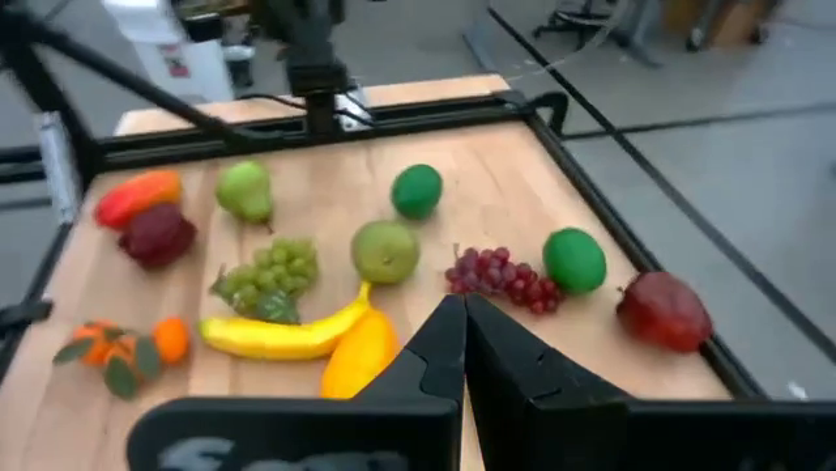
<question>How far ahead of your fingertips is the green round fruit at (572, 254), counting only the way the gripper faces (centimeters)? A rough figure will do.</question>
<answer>35 cm</answer>
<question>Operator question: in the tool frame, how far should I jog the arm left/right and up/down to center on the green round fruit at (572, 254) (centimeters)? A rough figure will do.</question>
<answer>right: 16 cm, then down: 13 cm</answer>
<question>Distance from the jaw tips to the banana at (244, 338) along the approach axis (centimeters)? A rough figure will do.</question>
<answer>27 cm</answer>
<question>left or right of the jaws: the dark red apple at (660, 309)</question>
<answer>right</answer>
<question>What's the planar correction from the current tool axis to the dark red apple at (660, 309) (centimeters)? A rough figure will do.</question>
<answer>right: 23 cm, then down: 16 cm</answer>
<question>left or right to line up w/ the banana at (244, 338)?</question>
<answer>left</answer>
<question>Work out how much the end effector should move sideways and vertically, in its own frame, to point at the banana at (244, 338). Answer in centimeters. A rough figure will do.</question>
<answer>left: 19 cm, then down: 19 cm</answer>
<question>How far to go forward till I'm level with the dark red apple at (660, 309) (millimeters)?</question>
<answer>273 mm</answer>
